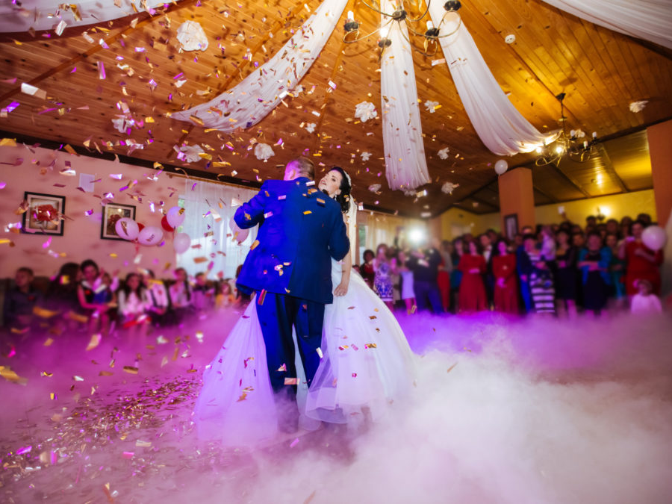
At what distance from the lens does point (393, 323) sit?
6.75 feet

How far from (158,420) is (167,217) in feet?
15.8

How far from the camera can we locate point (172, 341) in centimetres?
447

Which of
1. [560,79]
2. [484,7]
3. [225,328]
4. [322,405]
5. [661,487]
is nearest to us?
[661,487]

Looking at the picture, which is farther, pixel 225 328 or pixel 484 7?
pixel 225 328

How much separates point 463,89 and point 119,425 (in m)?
4.19

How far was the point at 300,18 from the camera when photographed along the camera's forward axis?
10.6 ft

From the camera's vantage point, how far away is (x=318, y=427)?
1.64 metres

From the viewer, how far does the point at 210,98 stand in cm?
431

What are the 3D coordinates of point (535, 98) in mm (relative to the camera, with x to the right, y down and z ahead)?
(2653, -2047, 4877)

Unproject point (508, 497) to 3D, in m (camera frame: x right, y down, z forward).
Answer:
(0.50, 0.72, 1.07)

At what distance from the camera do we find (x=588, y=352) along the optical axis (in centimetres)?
299

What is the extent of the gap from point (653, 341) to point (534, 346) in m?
1.03

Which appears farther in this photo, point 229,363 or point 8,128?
point 8,128

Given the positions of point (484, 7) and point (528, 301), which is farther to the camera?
point (528, 301)

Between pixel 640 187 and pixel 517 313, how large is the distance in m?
7.43

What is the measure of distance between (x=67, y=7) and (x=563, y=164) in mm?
8426

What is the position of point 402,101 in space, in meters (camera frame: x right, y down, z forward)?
(0.74, -1.67, 4.06)

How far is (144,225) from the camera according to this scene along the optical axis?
602 cm

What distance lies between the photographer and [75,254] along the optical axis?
583cm

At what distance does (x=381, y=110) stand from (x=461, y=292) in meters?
3.09

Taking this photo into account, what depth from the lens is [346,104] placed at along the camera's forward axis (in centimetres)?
486

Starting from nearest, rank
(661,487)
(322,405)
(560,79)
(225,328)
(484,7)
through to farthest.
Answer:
(661,487) < (322,405) < (484,7) < (560,79) < (225,328)
